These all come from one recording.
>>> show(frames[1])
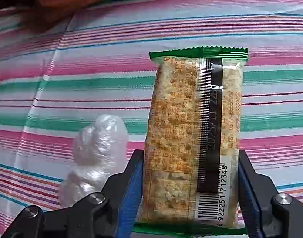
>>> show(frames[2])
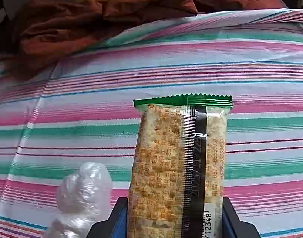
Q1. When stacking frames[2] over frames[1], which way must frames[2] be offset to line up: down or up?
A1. Up.

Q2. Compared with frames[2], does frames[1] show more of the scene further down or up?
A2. Down.

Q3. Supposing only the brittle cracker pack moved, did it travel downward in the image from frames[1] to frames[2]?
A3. Yes.

